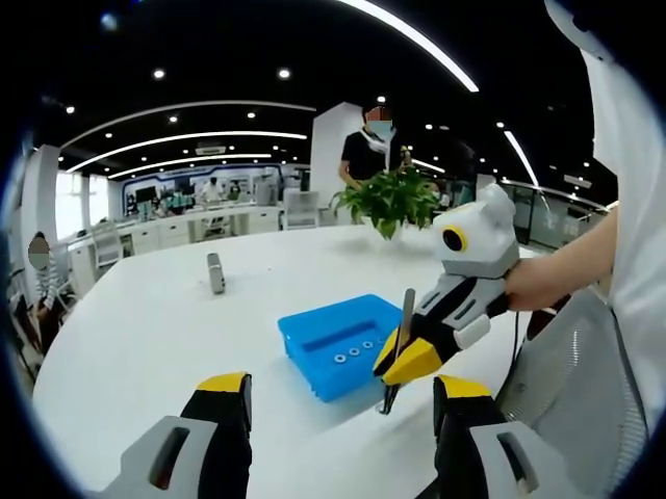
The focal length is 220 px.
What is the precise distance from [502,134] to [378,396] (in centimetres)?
468.7

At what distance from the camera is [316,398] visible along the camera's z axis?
21.8 centimetres

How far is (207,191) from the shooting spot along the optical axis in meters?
4.196

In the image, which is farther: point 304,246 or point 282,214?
point 282,214

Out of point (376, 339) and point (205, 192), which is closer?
point (376, 339)

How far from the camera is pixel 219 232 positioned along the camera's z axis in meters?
3.802

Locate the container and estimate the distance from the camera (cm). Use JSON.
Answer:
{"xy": [313, 337], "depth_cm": 30.8}

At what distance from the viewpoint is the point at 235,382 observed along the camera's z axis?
88 mm

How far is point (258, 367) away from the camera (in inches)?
10.02

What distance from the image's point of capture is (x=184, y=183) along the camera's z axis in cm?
386.8

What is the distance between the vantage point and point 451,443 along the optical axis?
2.26 inches

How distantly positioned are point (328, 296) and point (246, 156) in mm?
5385

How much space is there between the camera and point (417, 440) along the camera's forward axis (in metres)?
0.164

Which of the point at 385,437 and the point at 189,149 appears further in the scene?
the point at 189,149

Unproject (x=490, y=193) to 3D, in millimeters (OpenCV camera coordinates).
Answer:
(125, -67, 151)

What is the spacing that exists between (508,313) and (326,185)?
335.8 centimetres

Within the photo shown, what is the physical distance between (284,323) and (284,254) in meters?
0.505

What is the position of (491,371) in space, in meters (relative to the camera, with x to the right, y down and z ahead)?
(0.213, 0.147, 0.244)
